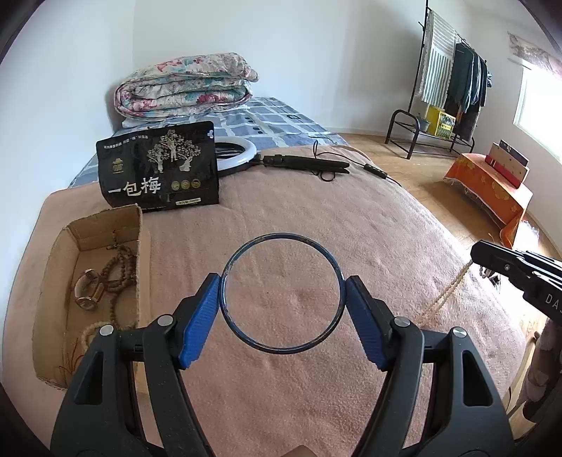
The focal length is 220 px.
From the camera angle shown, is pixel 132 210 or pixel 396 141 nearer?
pixel 132 210

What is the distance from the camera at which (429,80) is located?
4.088 ft

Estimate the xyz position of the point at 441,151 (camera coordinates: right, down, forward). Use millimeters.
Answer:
(1999, -879, 2063)

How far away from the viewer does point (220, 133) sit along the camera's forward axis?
739mm

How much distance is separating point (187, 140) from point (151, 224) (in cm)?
16.0

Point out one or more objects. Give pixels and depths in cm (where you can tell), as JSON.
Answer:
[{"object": "folded quilt", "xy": [186, 84], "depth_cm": 83.3}, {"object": "wooden bead string", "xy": [119, 267]}, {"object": "open cardboard box", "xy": [105, 225], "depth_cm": 26.3}, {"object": "black snack pouch", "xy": [162, 165], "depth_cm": 33.0}, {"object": "watch", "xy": [88, 292]}, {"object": "orange-covered stand", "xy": [492, 186]}]

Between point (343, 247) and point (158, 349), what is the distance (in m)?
0.310

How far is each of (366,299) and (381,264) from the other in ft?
0.825

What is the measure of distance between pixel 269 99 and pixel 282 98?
0.231 meters

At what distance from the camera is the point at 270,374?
185 millimetres

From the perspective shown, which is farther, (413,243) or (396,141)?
(396,141)

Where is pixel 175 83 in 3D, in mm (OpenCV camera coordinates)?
(-521, -672, 806)

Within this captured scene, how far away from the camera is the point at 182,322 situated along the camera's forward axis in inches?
2.84

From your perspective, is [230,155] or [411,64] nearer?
[230,155]

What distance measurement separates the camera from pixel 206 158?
343 millimetres

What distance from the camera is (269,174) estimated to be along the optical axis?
19.20 inches

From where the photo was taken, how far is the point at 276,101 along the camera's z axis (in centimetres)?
128.9

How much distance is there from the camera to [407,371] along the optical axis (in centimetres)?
4.7
